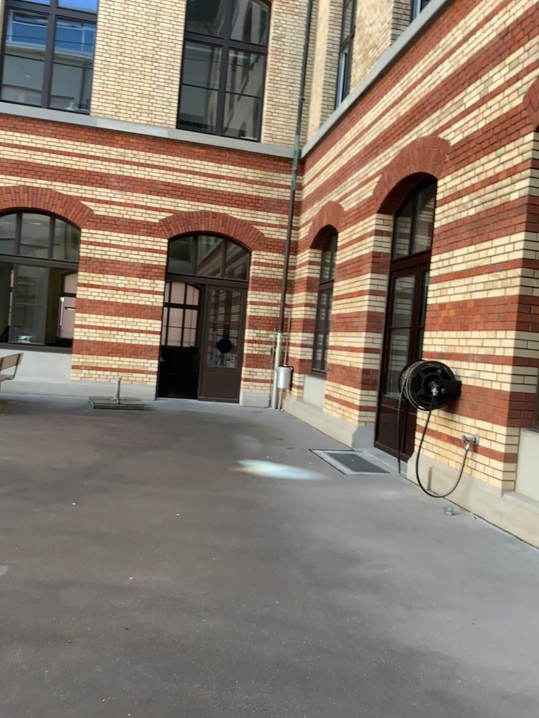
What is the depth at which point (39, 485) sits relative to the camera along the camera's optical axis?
195 inches

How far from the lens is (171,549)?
376 cm

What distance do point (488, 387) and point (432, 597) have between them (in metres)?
2.23

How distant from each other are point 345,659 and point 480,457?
2.82 m

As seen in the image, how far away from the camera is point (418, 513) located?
15.6 ft

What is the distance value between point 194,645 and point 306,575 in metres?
1.01

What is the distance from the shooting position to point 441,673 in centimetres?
252

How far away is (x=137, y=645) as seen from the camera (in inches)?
103

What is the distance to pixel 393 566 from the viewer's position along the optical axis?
3.68m

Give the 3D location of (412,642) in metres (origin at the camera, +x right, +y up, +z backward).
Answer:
(0.66, -1.32, -2.77)

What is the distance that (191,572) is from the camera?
11.2 ft

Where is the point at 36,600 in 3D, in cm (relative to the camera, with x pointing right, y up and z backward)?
(-115, -120, -295)

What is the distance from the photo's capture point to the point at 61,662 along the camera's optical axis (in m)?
2.45

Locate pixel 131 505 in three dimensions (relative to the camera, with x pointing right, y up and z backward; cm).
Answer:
(-107, -114, -462)

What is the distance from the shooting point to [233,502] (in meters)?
4.86
